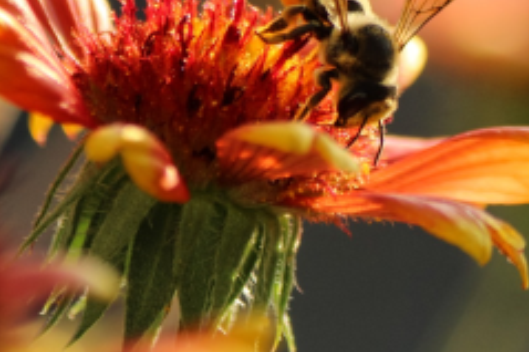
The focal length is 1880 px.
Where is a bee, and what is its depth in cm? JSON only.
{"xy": [359, 27], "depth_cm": 14.9}
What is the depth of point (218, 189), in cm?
12.1
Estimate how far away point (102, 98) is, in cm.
12.4
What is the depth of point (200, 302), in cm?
11.8
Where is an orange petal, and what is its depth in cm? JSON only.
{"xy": [496, 167], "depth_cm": 12.1}
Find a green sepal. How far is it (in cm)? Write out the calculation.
Position in the image: (113, 246)
Edge pixels: (76, 342), (136, 187)
Size in pixels = √((136 - 76)² + (342 - 187)²) = 166 px
Actual size ≈ 1.0 cm
Distance from the camera = focal length × actual size / size in pixels = 1880 × 1.0 / 166 = 11.3 cm
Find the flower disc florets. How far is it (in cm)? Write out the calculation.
Position in the image: (204, 83)
Edge pixels: (116, 23), (355, 182)
Size in pixels = √((355 - 116)² + (182 - 23)²) = 287 px
Actual size ≈ 1.9 cm
Distance from the camera = focal length × actual size / size in pixels = 1880 × 1.9 / 287 = 12.4 cm
